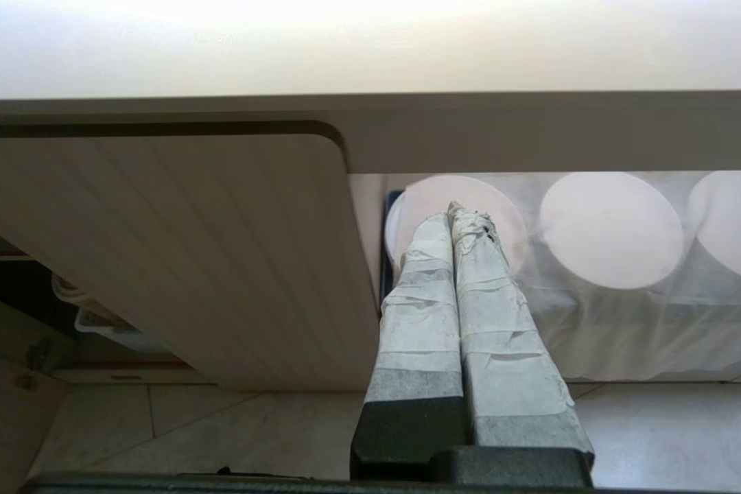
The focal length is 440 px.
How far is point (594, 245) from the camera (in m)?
0.700
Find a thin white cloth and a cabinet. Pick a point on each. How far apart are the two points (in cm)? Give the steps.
Thin white cloth: at (659, 322), depth: about 70.2 cm
Cabinet: at (180, 247), depth: about 46.6 cm
Gap in the image plane: about 66.0 cm
Depth gap = 70.2 - 46.6 = 23.6 cm
Total distance = sqrt(gap in the image plane^2 + depth gap^2) = sqrt(66.0^2 + 23.6^2) = 70.1 cm
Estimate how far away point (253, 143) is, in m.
0.335
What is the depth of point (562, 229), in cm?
71.8
